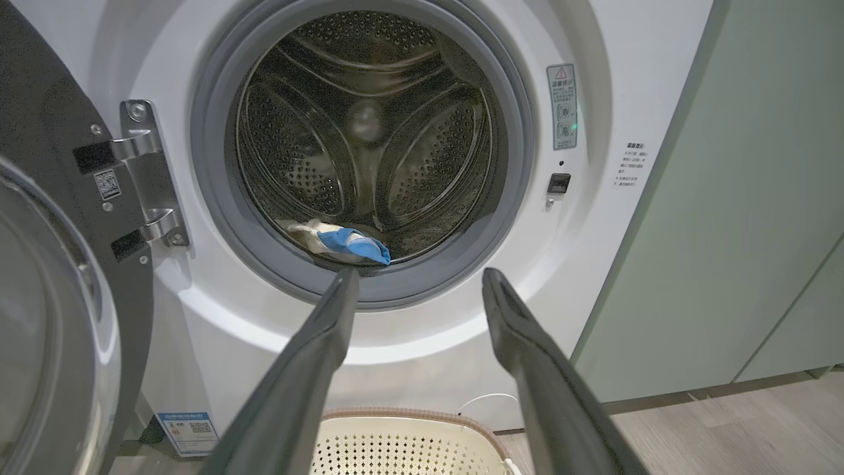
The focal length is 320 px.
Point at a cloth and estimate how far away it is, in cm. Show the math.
Pixel: (332, 239)
Opposite edges: (280, 226), (389, 257)
Apparent span = √((389 − 280)² + (257 − 226)²) = 113 px
True span ≈ 14.3 cm
Depth = focal length × true span / apparent span = 320 × 14.3 / 113 = 40.5 cm
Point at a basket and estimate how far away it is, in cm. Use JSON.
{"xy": [373, 441], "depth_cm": 45.9}
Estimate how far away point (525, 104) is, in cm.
29.3
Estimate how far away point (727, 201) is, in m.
0.37
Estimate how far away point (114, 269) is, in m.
0.24
